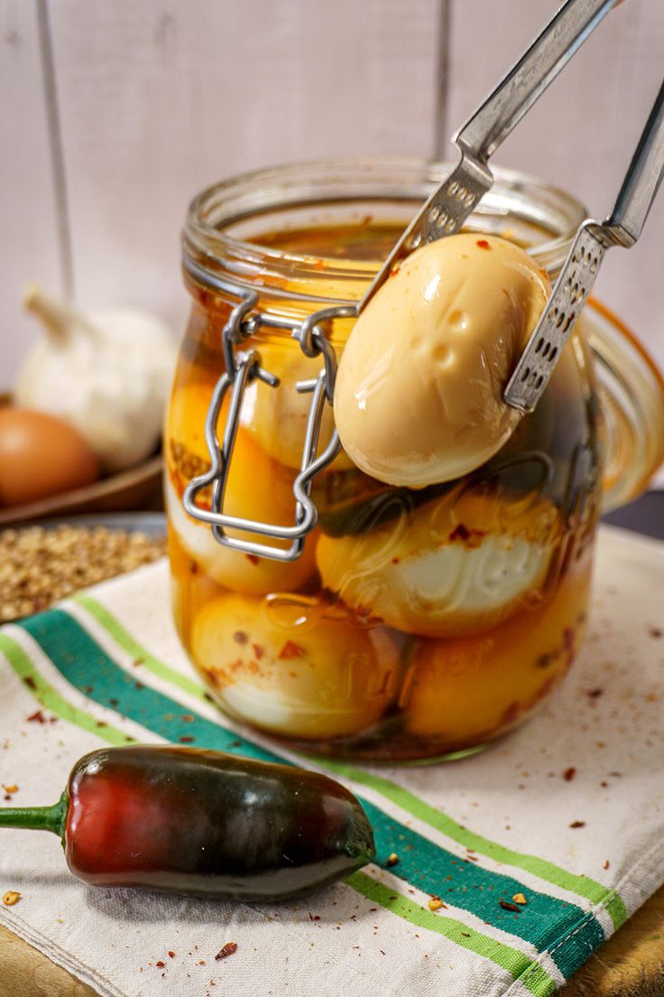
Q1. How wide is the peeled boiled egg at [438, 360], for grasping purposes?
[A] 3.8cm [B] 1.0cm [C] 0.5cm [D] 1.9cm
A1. A

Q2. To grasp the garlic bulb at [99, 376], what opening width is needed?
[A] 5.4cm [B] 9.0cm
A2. A

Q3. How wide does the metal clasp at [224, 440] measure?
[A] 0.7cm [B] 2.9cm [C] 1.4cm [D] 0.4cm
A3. B

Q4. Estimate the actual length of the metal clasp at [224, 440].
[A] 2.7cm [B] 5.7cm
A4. B

